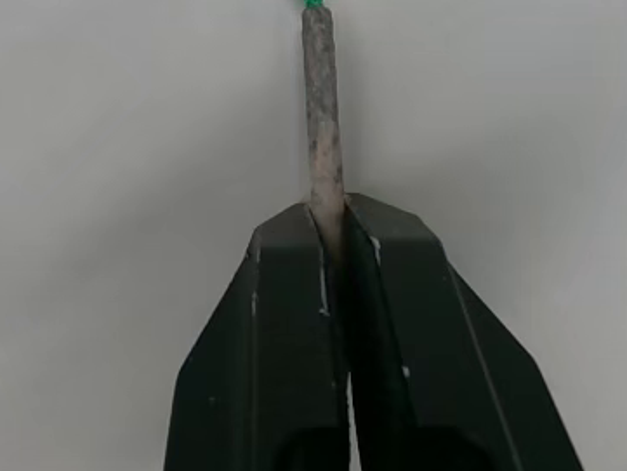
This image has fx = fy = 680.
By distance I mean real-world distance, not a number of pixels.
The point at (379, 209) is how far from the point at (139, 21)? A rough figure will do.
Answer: 0.04 m
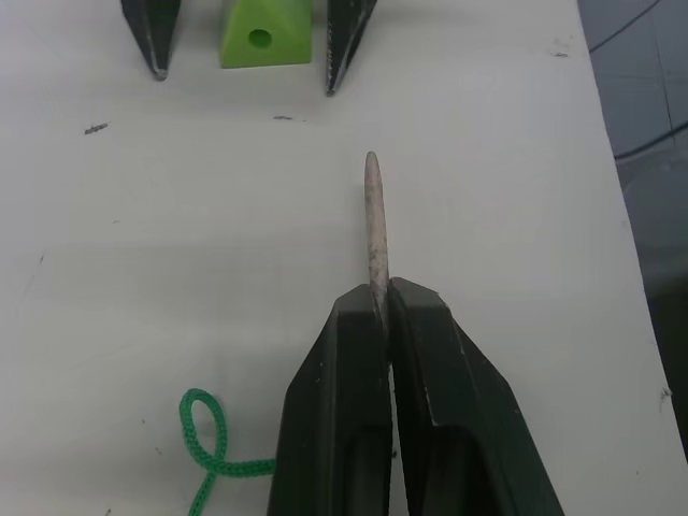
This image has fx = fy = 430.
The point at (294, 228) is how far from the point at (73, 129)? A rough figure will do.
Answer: 0.08 m
